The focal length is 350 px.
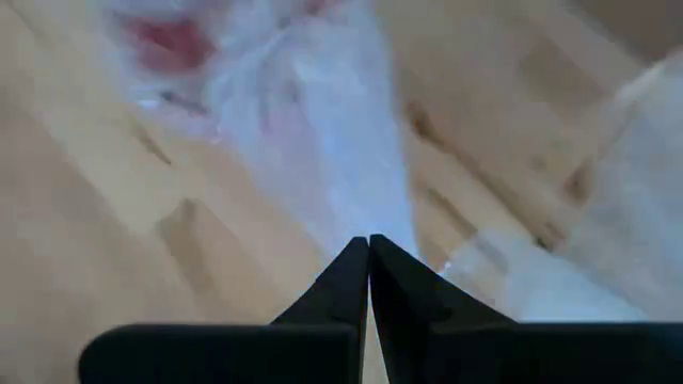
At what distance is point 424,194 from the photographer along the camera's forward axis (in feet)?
0.754

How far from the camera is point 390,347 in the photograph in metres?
0.082

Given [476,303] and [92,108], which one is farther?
[92,108]

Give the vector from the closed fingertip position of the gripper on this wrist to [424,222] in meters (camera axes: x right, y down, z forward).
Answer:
(0.044, 0.000, 0.115)

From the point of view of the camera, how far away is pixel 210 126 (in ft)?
0.765

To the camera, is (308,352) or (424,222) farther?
(424,222)

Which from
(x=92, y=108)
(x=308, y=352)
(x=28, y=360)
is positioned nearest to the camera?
(x=308, y=352)

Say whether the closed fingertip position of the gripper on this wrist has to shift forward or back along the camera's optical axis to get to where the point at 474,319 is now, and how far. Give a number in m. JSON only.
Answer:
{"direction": "back", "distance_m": 0.051}

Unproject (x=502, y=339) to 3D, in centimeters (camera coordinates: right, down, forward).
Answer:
(1.8, 1.6, 3.8)

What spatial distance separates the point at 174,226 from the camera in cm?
21.3

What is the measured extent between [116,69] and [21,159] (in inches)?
3.25

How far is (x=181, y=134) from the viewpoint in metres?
0.230

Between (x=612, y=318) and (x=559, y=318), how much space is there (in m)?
0.034

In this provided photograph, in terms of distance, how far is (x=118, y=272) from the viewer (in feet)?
0.668

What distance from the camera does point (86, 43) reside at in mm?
244

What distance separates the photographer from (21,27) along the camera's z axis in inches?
9.62

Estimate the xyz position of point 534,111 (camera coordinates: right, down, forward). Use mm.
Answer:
(142, -60, 252)

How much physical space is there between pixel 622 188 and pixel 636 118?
0.199 ft

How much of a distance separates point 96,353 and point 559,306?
24.7cm

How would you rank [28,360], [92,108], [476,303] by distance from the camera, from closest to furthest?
1. [476,303]
2. [28,360]
3. [92,108]

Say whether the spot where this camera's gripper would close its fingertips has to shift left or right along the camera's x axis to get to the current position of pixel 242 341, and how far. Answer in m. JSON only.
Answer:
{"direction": "left", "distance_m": 0.020}

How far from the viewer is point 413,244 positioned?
0.220 m

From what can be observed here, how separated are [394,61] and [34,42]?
0.840 ft

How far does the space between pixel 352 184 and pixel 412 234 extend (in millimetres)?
50

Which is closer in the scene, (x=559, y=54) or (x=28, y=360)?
(x=28, y=360)

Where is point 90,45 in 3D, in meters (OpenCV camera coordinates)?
(-0.178, -0.106, 0.244)

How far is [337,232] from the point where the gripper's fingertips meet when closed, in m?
0.111
